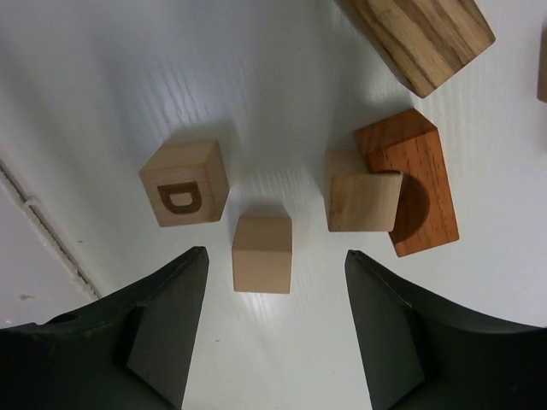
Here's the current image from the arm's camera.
To get the tan cube at 183,177 sliding toward the tan block at 361,198, which side of it do I hit, right or left, camera view?
left
To find the tan cube at 183,177 in the image after spotting the tan block at 361,198, should I look right or left?
left
